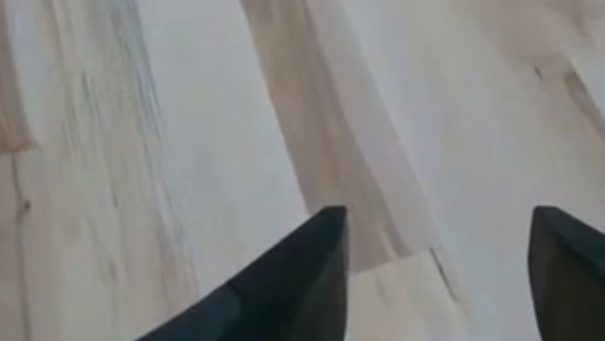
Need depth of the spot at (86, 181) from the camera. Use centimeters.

24.2

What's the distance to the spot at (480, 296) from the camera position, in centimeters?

21.7

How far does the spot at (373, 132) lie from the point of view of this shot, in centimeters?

24.9

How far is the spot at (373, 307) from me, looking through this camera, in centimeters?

21.7

